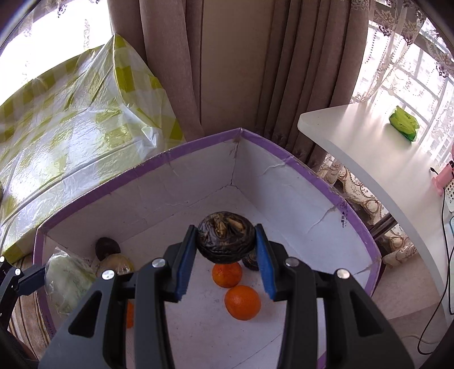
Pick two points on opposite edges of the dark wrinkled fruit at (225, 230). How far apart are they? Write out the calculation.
Actual size ~ 3.5 cm
Edges: (225, 211), (225, 264)
Apparent size = 264 - 211 = 53 px
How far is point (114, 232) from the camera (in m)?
0.203
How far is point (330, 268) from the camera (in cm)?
18.8
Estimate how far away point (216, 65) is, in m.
0.485
